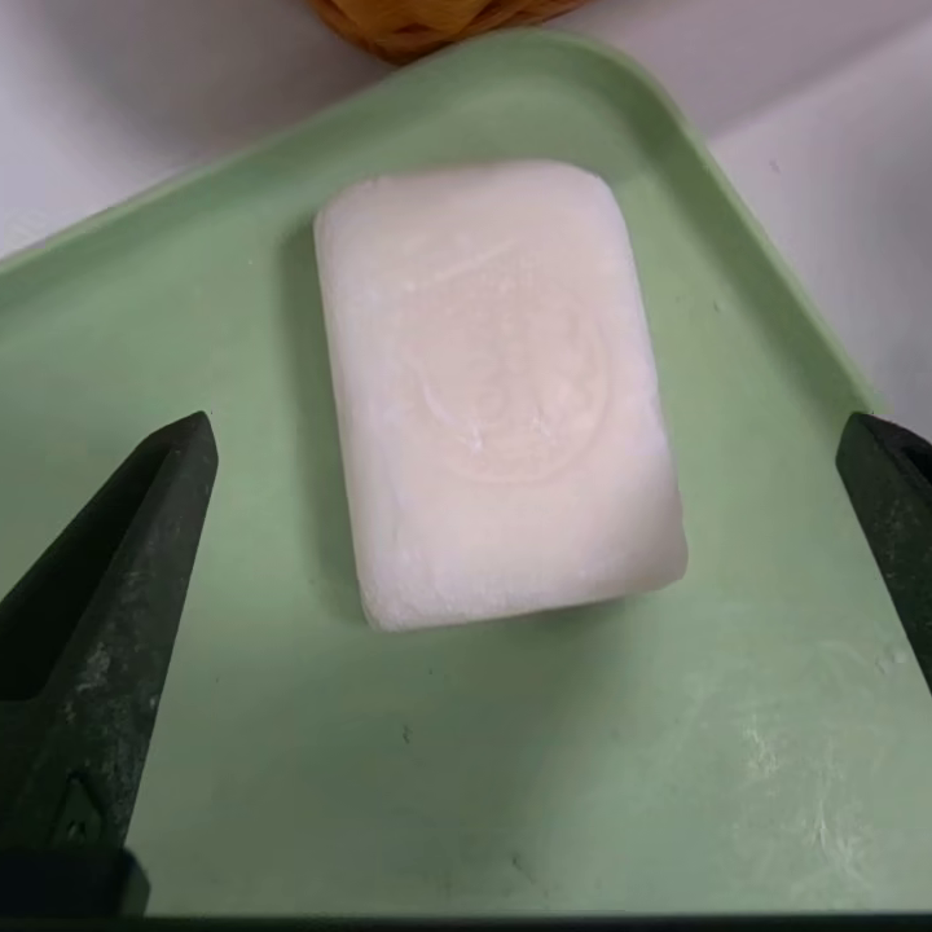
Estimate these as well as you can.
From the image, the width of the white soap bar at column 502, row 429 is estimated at 58 millimeters.
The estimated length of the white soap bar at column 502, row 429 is 83 millimeters.
